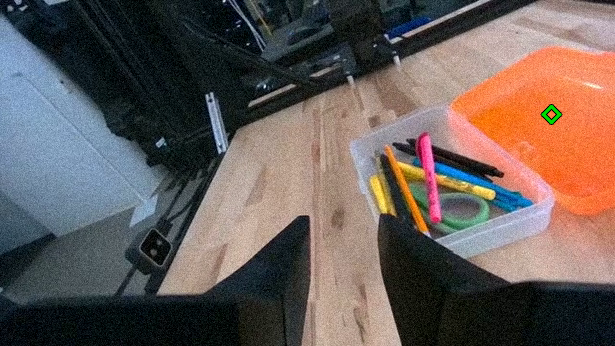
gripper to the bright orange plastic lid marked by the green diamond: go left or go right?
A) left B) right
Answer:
B) right
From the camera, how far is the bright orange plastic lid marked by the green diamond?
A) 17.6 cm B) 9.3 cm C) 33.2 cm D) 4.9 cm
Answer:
C) 33.2 cm
